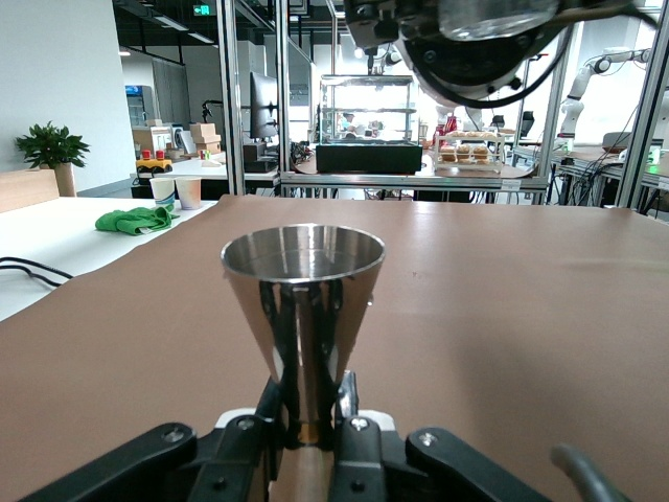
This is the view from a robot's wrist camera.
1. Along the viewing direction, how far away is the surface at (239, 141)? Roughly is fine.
Roughly 121 cm.
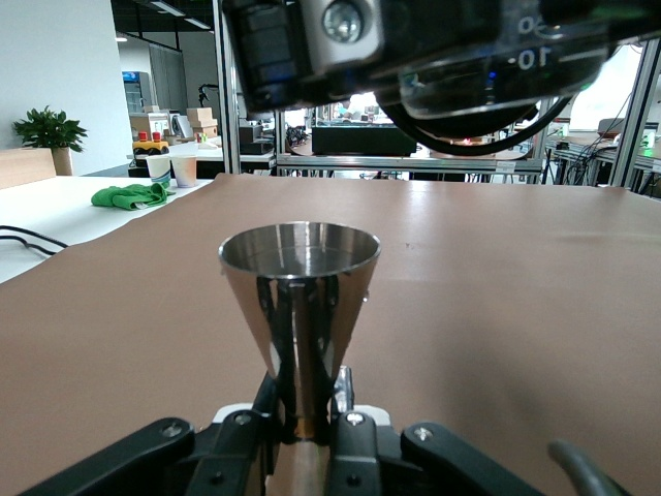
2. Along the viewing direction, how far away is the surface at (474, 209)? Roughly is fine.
Roughly 90 cm.
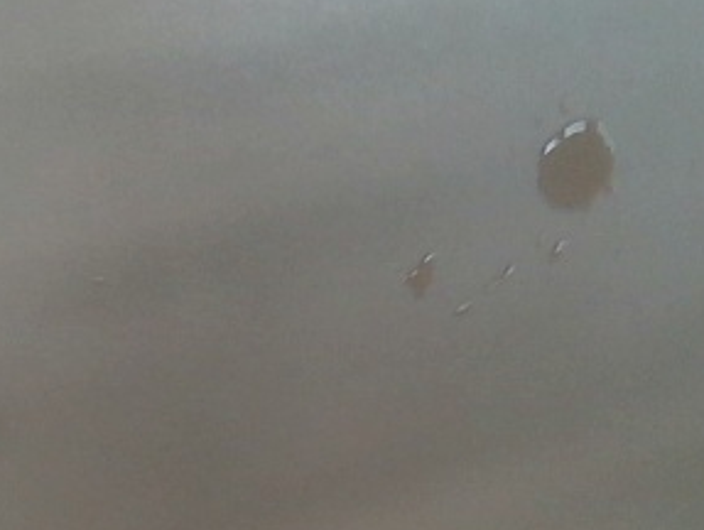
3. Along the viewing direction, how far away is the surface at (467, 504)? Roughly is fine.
Roughly 69 cm.
